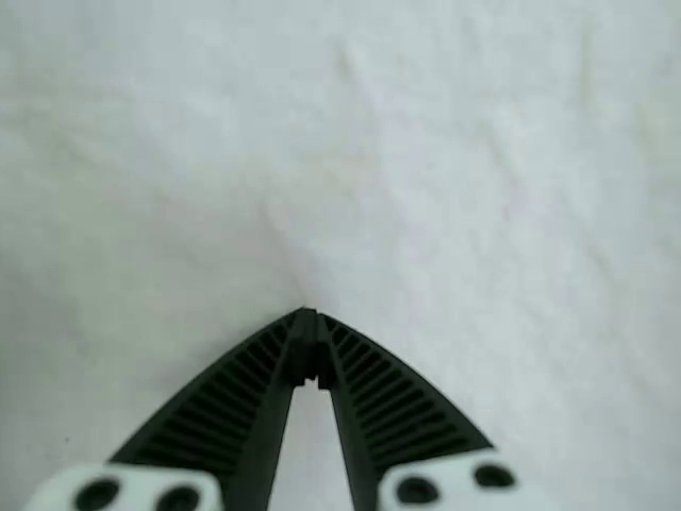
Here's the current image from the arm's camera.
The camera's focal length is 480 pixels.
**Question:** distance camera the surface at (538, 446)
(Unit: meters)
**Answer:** 0.14

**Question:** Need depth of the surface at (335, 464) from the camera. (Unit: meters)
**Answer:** 0.14

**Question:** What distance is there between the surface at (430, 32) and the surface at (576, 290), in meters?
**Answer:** 0.08

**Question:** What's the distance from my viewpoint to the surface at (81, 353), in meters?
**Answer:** 0.13

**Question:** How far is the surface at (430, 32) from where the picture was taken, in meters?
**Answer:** 0.12

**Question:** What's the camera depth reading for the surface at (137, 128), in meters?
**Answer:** 0.12

